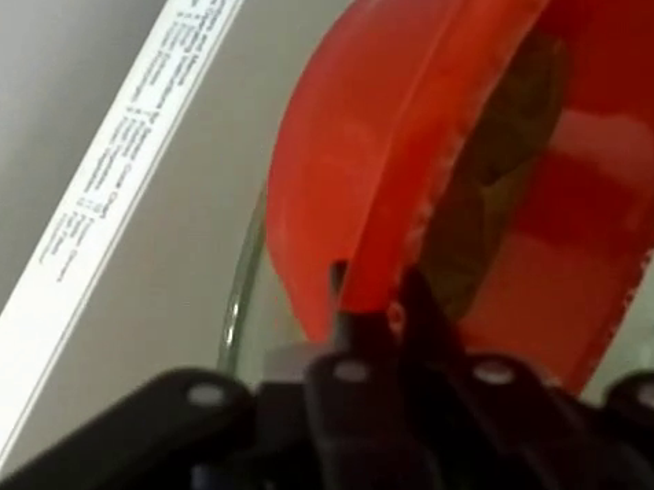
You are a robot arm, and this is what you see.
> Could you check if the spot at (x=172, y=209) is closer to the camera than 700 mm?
yep
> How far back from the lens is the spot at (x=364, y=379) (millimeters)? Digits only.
128
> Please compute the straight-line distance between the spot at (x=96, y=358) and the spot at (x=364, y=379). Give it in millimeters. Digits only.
167
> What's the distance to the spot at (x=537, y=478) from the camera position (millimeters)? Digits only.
104
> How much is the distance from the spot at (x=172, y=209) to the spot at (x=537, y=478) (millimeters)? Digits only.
196
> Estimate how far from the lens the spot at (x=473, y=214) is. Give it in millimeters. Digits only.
231
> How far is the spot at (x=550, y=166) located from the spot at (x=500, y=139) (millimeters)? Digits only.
23
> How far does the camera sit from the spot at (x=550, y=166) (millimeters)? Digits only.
246
